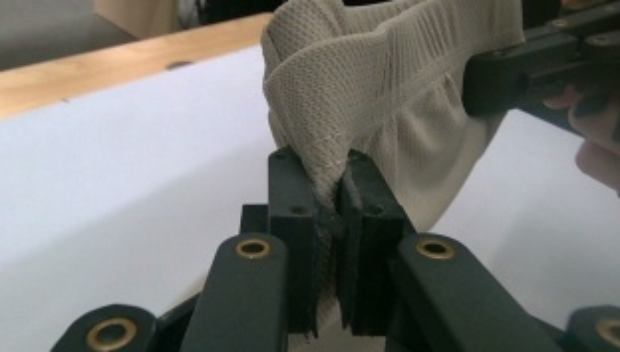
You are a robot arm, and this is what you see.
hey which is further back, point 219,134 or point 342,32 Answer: Point 219,134.
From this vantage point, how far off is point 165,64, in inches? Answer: Approximately 17.9 inches.
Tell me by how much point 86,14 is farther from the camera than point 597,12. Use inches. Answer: Approximately 73.5 inches.
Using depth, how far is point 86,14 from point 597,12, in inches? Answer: Approximately 92.5 inches.
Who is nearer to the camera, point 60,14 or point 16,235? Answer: Point 16,235.
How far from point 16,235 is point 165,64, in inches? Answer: Approximately 11.0 inches.
